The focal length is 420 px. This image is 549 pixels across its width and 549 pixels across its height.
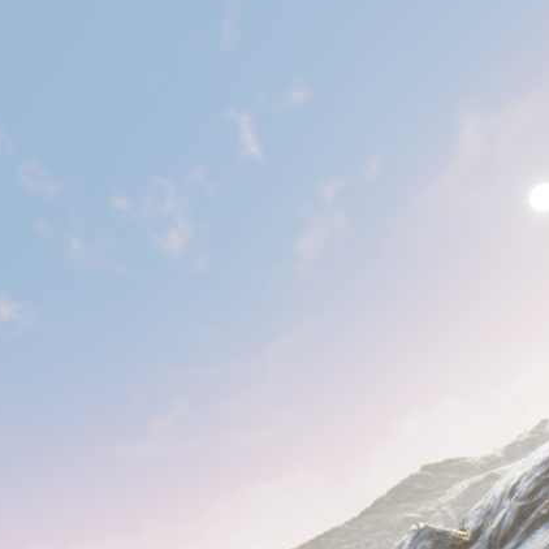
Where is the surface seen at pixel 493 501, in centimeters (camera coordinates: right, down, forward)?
(1464, 1573, 2726)

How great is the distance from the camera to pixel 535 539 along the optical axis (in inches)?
826

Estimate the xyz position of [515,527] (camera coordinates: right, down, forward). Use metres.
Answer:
(13.67, 14.80, 22.98)

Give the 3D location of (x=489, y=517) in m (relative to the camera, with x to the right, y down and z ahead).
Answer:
(13.99, 16.32, 26.37)

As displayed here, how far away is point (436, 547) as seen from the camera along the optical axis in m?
24.7

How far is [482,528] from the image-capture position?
2611cm

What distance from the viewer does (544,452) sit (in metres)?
27.9

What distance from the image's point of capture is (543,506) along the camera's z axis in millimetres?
22819

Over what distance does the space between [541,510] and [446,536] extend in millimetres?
6128

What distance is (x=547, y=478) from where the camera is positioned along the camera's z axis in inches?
968

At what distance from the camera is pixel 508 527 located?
76.3 ft

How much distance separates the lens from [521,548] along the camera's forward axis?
21.3 m

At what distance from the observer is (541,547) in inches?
729
